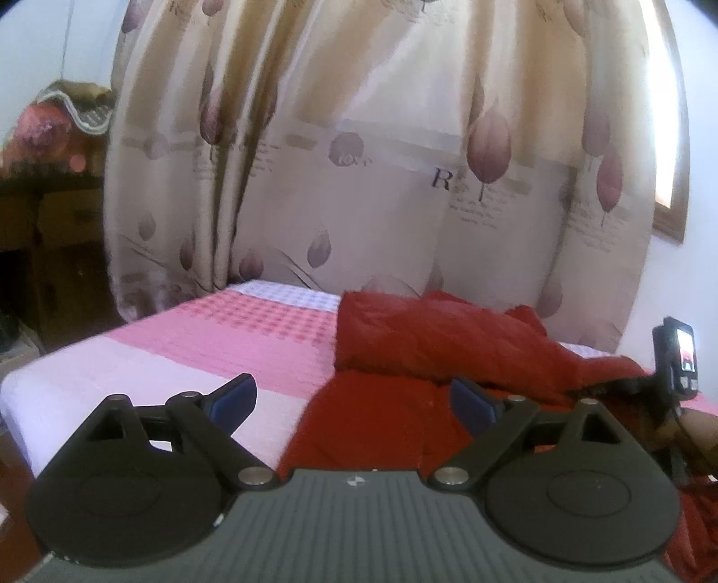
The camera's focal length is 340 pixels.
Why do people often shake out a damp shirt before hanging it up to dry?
Shaking it out helps remove creases so that it dries smoother.

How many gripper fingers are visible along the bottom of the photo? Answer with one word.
Two

How do the spot at 359,157 and the bed at 135,359 compare, which is closer to the camera? Use a full sentence.
Out of the spot at 359,157 and the bed at 135,359, closest to the camera is the bed.

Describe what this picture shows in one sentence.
A black gripper with two spread fingers faces a bed with a red cloth on it, in front of beige curtains with a leaf pattern.

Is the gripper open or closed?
The gripper is open, with its two fingers spread apart.

